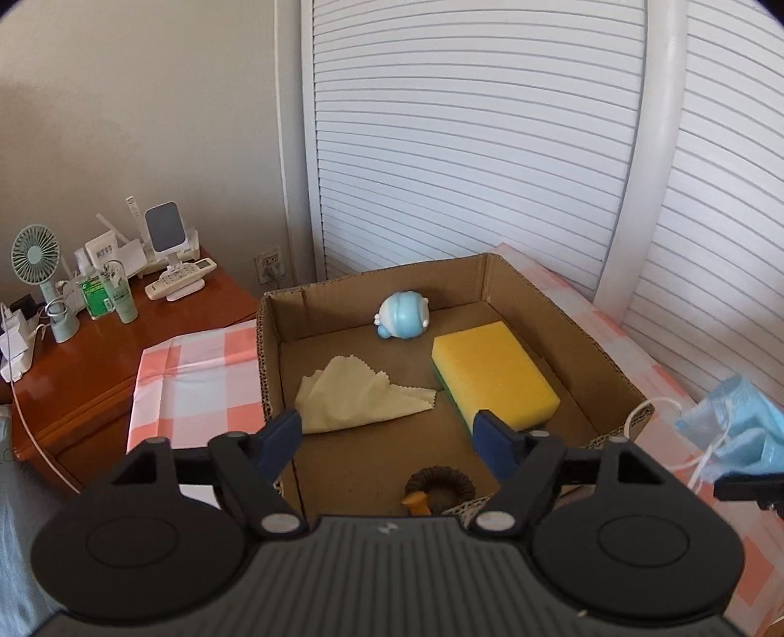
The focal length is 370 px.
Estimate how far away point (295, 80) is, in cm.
71.4
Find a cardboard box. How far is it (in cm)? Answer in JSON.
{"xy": [608, 363], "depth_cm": 24.0}
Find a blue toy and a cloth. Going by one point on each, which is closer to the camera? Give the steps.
Blue toy: pixel (403, 316), depth: about 33.2 cm
Cloth: pixel (360, 402), depth: about 27.5 cm
Compare the depths: 27.5 < 33.2
Closer to the camera: cloth
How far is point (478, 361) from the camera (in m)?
0.281
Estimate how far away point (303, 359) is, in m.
0.339
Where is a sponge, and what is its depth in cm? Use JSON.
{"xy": [493, 375], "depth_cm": 26.9}
